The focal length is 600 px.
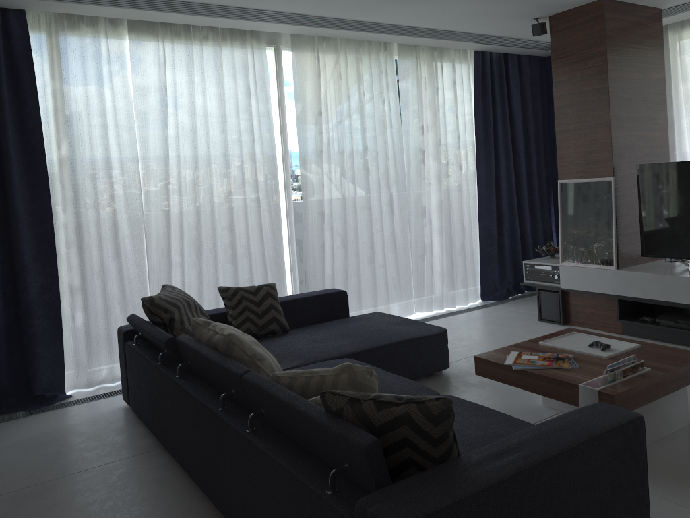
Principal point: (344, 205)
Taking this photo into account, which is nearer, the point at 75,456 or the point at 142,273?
the point at 75,456

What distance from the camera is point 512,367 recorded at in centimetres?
292

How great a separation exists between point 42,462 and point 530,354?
2530mm

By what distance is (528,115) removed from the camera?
644cm

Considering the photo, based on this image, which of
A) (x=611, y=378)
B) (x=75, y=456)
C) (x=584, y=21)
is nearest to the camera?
(x=611, y=378)

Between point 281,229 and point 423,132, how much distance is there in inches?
66.5

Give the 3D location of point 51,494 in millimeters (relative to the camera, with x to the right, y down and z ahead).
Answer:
(-1311, 1287, 2659)

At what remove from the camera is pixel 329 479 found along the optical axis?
5.37 ft

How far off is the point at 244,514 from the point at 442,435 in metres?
0.93

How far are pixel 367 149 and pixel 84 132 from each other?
2313mm

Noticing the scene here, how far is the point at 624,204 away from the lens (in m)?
4.58

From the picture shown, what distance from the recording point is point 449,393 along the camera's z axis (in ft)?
11.7

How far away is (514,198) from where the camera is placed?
6273mm

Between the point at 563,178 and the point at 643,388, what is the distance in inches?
101

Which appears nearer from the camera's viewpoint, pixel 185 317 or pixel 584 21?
pixel 185 317

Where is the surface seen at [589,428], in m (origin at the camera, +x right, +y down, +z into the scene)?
(0.73, 0.67, 1.78)

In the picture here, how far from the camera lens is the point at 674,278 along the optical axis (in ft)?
13.5

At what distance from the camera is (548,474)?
1623 mm

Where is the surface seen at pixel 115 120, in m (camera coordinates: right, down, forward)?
(-1.62, -0.60, 4.19)

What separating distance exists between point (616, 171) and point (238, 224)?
2.95 m

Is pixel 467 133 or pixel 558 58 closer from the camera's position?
pixel 558 58

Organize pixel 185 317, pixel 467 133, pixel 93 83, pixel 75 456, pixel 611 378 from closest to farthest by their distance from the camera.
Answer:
1. pixel 611 378
2. pixel 75 456
3. pixel 185 317
4. pixel 93 83
5. pixel 467 133

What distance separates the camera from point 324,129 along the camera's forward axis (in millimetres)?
5107
